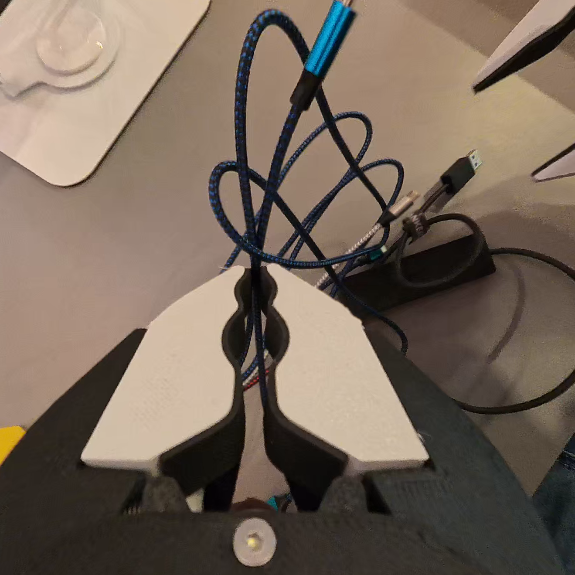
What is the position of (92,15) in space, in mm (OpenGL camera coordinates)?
(-172, 237, -298)

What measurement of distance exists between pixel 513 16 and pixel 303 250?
0.25 meters

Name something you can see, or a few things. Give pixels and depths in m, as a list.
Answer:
- blue USB plug (330, 38): 0.103 m
- grey table (65, 242): 0.277 m
- black hub (423, 273): 0.261 m

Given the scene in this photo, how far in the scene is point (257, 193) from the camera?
284 mm

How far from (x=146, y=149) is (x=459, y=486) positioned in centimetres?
31.1

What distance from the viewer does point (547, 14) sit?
136mm

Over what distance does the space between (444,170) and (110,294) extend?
27.8 cm

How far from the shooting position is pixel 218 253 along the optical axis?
10.80 inches

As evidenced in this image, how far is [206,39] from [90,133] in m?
0.13

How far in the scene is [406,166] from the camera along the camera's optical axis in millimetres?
284

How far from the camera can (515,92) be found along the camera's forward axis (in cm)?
29.2

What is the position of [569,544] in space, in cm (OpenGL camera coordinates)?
(19.4, -18.0, -25.9)

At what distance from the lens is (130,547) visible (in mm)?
45

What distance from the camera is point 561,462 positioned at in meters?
0.29

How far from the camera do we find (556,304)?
26.5 cm
